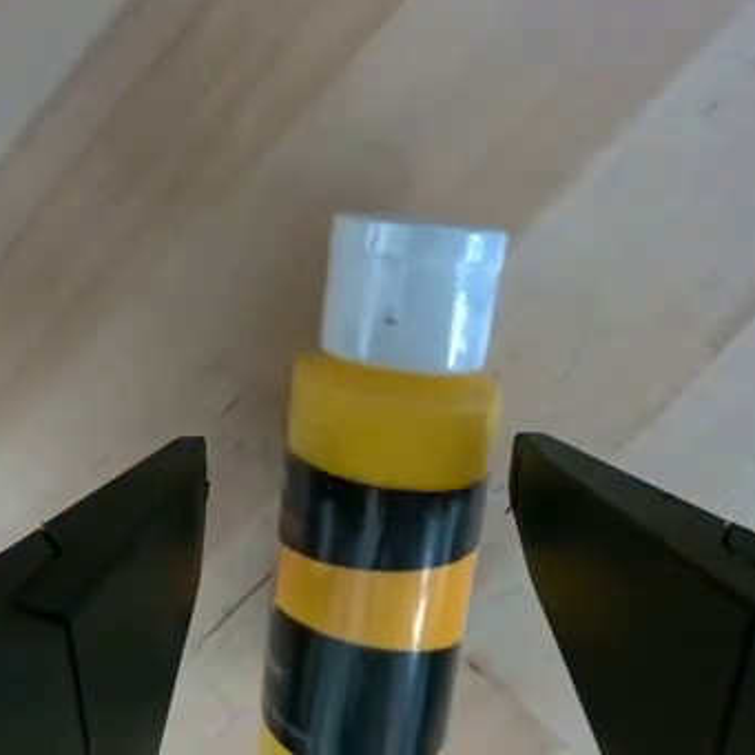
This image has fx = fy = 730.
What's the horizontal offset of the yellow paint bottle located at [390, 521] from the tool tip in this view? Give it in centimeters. Right 0.2 cm.
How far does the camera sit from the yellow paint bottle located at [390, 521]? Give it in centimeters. Roughly 10.2 cm.
